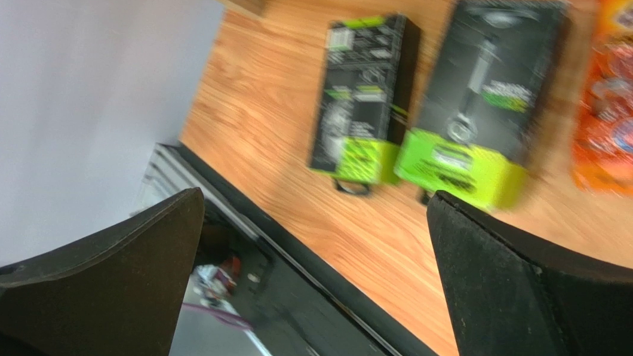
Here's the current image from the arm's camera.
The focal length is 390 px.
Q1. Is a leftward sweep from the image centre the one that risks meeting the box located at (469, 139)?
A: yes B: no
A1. B

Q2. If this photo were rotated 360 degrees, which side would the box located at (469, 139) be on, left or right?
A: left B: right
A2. B

